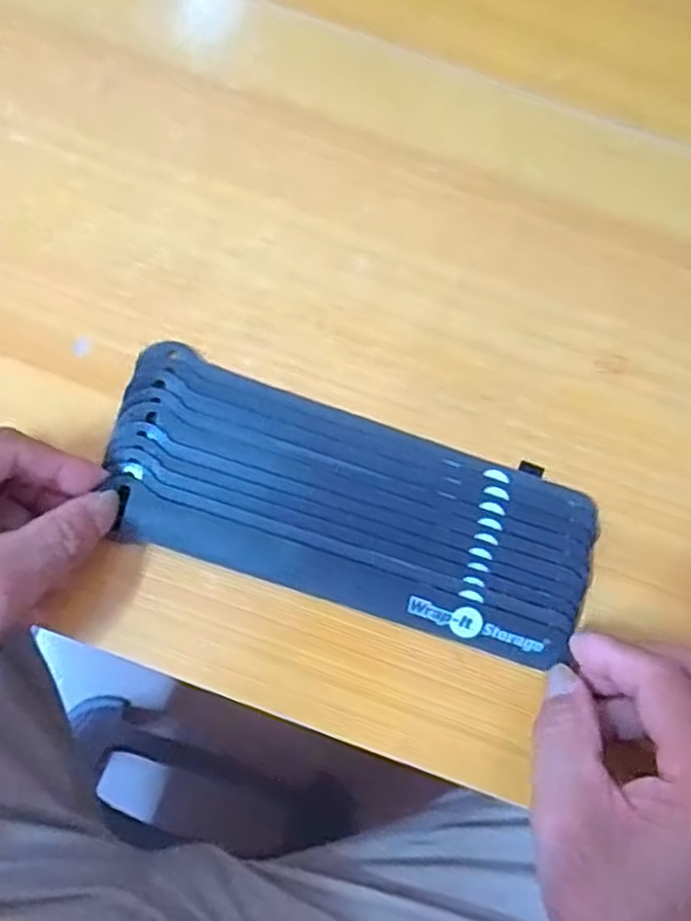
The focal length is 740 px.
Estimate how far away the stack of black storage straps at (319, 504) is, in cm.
30.8
